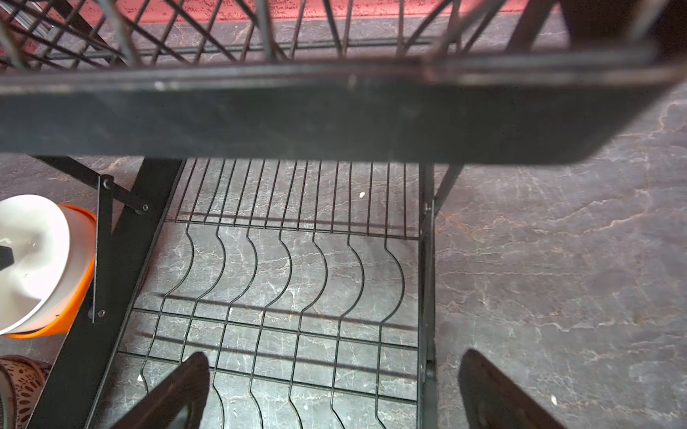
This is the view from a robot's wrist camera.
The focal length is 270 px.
**Question:** Need depth of point [140, 242] from the camera. Tell me briefly.
**Answer:** The camera is 25.7 cm from point [140, 242].

**Question:** Need depth of point [470, 261] from the camera. Tell me briefly.
**Answer:** The camera is 26.7 cm from point [470, 261].

**Question:** Need depth of point [600, 276] from the camera. Tell me briefly.
**Answer:** The camera is 25.2 cm from point [600, 276].

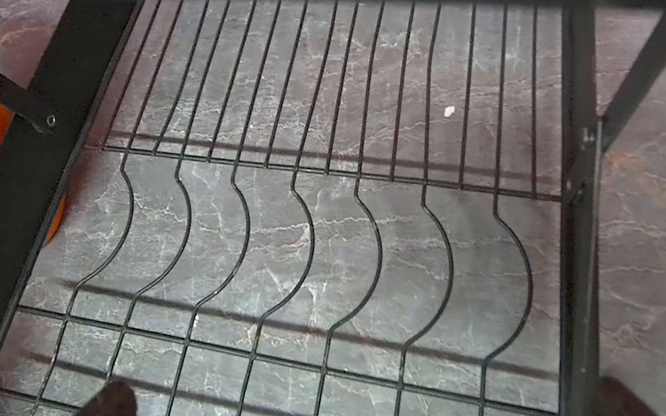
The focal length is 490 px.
**Question:** Need depth of point [312, 394] from the camera. Tell me briefly.
**Answer:** The camera is 24.1 cm from point [312, 394].

**Question:** Need depth of point [626, 269] from the camera. Tell me briefly.
**Answer:** The camera is 24.4 cm from point [626, 269].

**Question:** Need depth of point [357, 379] from the camera. Tell me briefly.
**Answer:** The camera is 23.5 cm from point [357, 379].

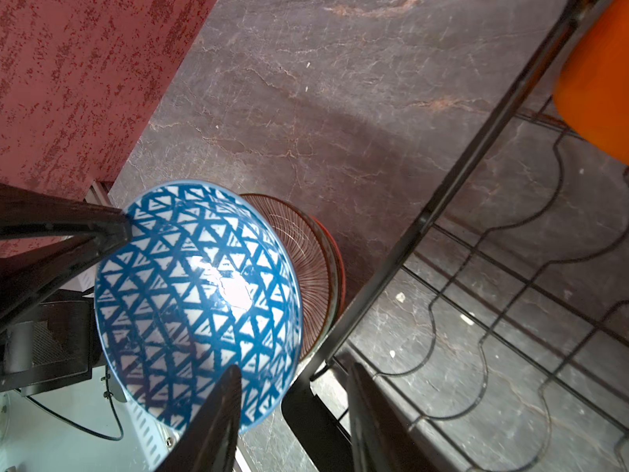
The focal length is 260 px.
**Question:** Need depth of point [385, 351] from the camera. Tell me briefly.
**Answer:** The camera is 22.9 cm from point [385, 351].

**Question:** Need depth of point [481, 417] from the camera. Tell me briefly.
**Answer:** The camera is 19.9 cm from point [481, 417].

**Question:** Need depth of point [598, 245] from the camera. Tell me briefly.
**Answer:** The camera is 18.9 cm from point [598, 245].

